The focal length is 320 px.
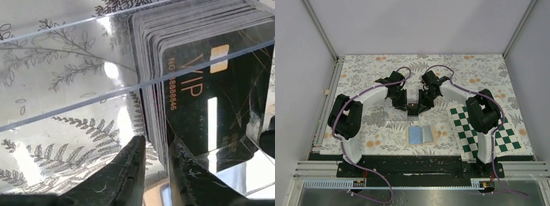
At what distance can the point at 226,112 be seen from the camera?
0.148 meters

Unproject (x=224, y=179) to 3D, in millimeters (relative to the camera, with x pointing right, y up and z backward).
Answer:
(71, -62, -254)

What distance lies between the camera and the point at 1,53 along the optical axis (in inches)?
5.80

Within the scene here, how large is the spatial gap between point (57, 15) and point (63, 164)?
93 mm

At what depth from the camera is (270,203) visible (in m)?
0.032

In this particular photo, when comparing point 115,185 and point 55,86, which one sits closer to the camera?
point 115,185

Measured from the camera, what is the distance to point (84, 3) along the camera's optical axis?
5.78 inches

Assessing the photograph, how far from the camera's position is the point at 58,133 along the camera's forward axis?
7.23 inches

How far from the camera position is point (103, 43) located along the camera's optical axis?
0.526 feet

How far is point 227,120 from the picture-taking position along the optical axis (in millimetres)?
152

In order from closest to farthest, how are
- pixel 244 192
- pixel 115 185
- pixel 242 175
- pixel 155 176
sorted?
pixel 115 185
pixel 155 176
pixel 242 175
pixel 244 192

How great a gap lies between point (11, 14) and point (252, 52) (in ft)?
0.339

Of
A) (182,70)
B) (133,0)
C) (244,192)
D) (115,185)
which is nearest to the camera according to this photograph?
(115,185)

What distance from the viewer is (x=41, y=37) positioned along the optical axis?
14.9 centimetres

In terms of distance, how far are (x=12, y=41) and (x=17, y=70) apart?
0.047ft

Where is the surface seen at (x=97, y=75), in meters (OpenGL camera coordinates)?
(-0.021, 0.015, -0.170)

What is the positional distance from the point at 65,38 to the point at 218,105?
0.257 ft

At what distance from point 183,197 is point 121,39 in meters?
0.103

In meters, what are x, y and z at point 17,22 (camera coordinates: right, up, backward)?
(-0.052, 0.035, -0.142)

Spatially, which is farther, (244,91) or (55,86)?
(55,86)

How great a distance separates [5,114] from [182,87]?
0.302 feet

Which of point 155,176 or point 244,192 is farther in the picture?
point 244,192

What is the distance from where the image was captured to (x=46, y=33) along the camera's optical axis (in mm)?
149
